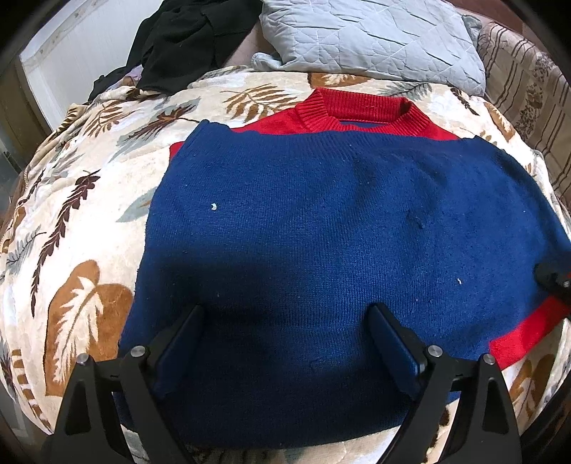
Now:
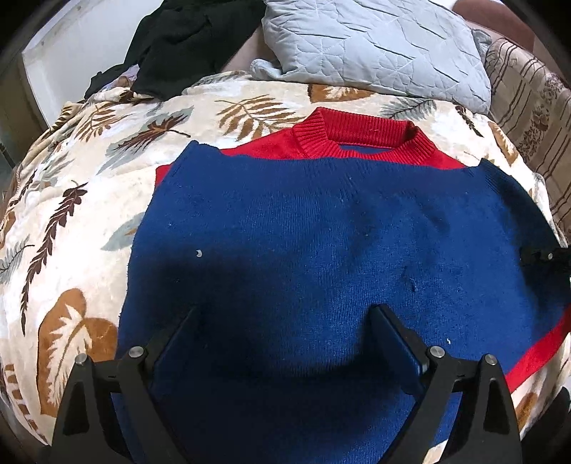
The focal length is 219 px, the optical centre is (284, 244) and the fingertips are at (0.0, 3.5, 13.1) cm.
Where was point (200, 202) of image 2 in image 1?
[213, 167]
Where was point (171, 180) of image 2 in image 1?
[186, 151]
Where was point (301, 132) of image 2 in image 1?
[303, 109]
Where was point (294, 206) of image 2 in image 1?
[301, 166]
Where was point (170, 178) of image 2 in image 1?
[184, 150]
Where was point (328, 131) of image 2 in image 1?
[327, 108]
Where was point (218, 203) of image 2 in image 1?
[231, 167]
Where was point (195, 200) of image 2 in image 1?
[209, 165]
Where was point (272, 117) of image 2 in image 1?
[276, 102]
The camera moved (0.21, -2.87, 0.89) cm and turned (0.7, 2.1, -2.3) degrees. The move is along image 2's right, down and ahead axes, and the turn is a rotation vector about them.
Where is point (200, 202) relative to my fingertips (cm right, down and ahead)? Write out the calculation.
Same point in image 1: (213, 167)
Lens distortion: too large to triangulate
Estimated depth ≈ 13.8 cm
Right of the camera ≈ -5.7 cm
Down from the camera ≈ -2.9 cm
From the fingertips = (right, down, depth) - fingertips = (-5.7, -2.9, 13.8) - (0.0, 3.5, 13.1) = (-5.7, -6.4, 0.7) cm
Would closing now pinch that exact spot? no
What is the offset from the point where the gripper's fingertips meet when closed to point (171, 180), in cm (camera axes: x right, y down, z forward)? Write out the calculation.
Same point in image 1: (186, 151)
Lens distortion: too large to triangulate
Estimated depth ≈ 14.3 cm
Right of the camera ≈ -8.4 cm
Down from the camera ≈ -4.8 cm
From the fingertips = (right, down, depth) - fingertips = (-8.4, -4.8, 14.3) - (0.0, 3.5, 13.1) = (-8.4, -8.3, 1.2) cm
Would closing now pinch that exact spot? no
